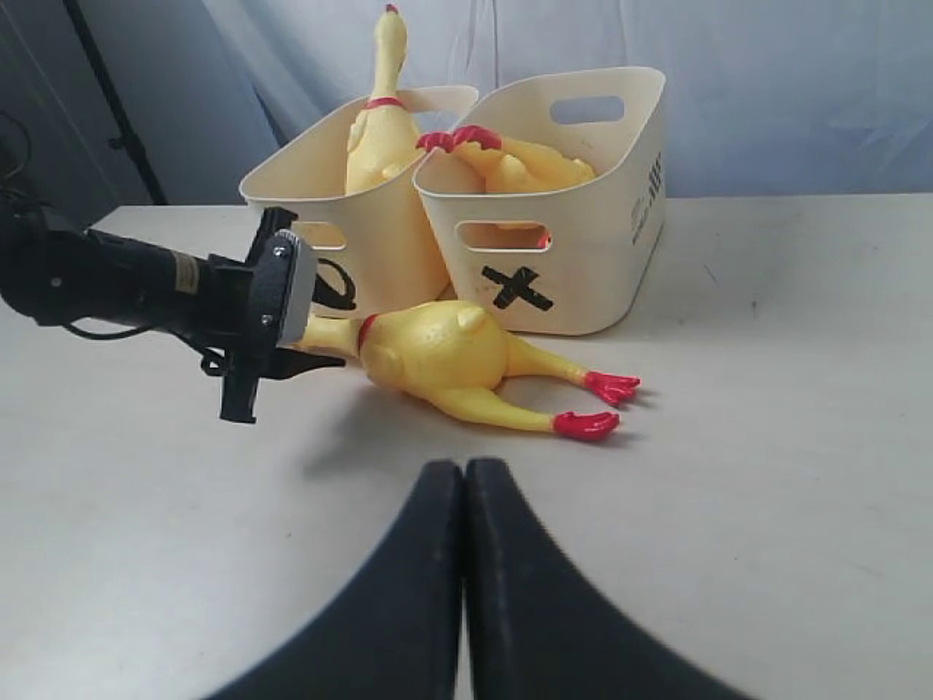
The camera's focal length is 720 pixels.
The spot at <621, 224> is 93 millimetres above the work surface.
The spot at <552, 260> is 85 millimetres above the work surface.
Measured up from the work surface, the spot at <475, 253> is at 92 millimetres.
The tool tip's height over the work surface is 282 millimetres.
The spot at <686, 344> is 0 millimetres above the work surface.
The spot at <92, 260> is 214 millimetres above the work surface.
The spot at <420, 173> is 146 millimetres above the work surface.
